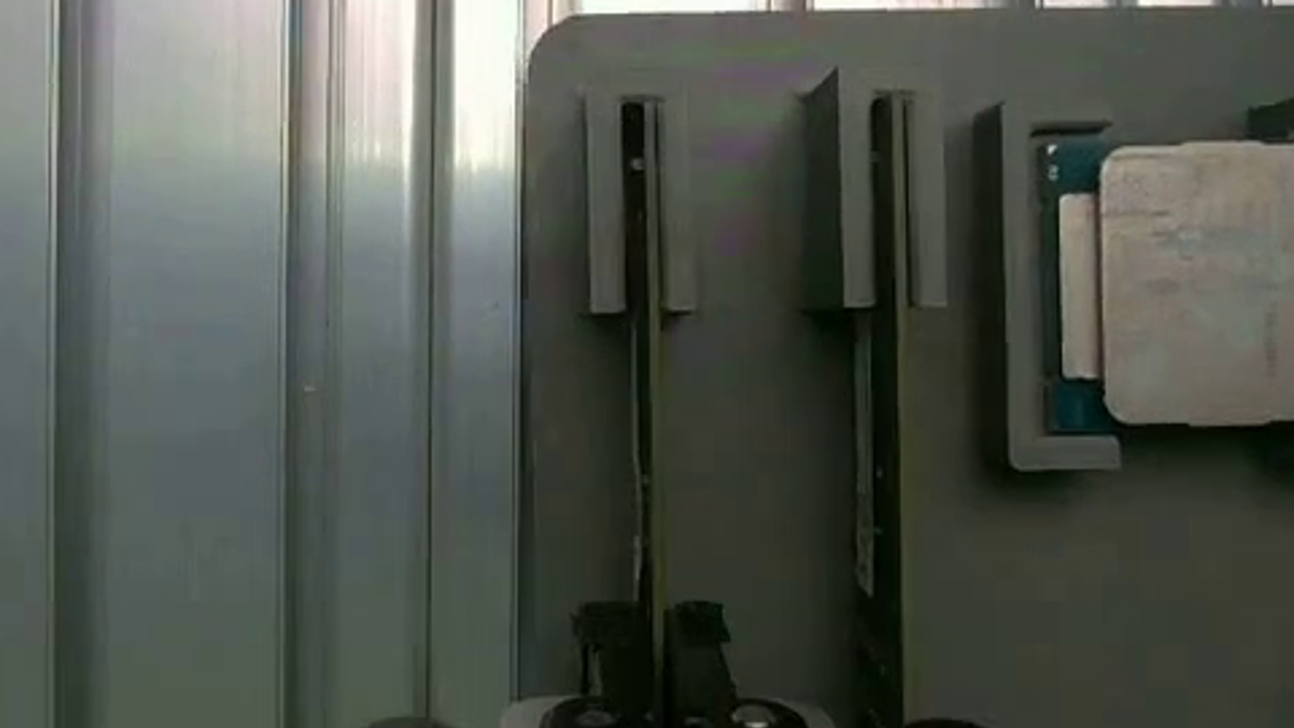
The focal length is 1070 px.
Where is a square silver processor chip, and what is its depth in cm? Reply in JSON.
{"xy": [1225, 284], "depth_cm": 16.0}
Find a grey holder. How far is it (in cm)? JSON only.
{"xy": [764, 465], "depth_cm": 17.3}
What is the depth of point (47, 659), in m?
0.179
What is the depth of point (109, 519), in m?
0.179
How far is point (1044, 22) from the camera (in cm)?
17.5
